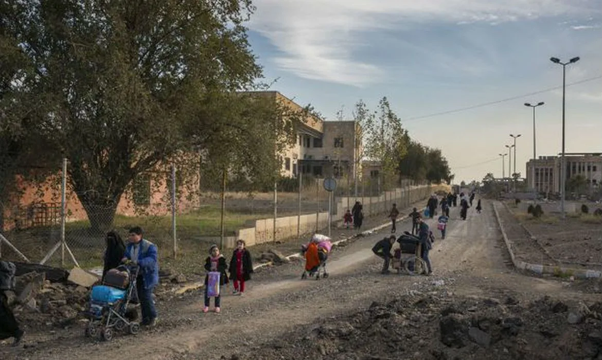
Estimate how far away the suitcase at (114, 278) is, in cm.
847.7
